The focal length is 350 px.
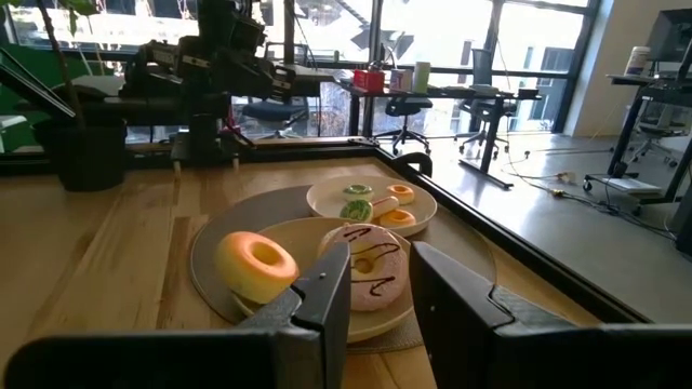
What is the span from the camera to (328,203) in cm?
54.4

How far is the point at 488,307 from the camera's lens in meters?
0.065

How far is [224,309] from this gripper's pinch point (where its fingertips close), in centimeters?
27.0

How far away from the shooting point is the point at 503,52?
14.006 ft

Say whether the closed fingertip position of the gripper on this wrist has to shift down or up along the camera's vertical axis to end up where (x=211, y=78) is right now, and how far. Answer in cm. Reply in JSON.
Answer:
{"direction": "up", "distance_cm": 18.8}

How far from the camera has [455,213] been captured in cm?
55.1

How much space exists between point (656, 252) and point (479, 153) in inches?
74.78

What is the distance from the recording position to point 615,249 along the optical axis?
7.153 feet

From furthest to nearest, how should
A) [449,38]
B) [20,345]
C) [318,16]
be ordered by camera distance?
[449,38] → [318,16] → [20,345]

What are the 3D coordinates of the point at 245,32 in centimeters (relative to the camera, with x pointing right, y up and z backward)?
(-16.3, 25.1, -53.6)

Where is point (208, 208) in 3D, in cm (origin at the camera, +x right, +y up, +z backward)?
(-21.4, -1.8, -52.0)

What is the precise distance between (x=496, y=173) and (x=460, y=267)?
11.848ft

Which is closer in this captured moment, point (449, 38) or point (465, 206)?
point (465, 206)

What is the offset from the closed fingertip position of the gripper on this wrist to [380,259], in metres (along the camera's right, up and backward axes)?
(0.016, -0.041, -0.218)

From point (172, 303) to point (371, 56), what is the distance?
357.8cm

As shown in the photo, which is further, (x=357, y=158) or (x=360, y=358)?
(x=357, y=158)

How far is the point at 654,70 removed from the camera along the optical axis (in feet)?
9.405

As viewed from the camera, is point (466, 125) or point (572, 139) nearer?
point (466, 125)

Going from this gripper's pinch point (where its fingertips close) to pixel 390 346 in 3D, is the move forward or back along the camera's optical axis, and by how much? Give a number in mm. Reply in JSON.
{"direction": "forward", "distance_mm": 188}

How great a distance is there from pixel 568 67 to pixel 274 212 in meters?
5.373

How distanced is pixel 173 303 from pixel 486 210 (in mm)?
2561

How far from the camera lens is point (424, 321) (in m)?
0.091

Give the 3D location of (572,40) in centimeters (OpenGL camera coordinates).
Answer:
(285.5, 201.7, -449.3)

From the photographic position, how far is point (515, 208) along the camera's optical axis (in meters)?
2.686

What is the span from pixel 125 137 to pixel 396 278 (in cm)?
52.7

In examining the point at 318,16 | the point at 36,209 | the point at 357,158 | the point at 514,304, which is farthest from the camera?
the point at 318,16

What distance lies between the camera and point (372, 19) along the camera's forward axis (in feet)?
11.328
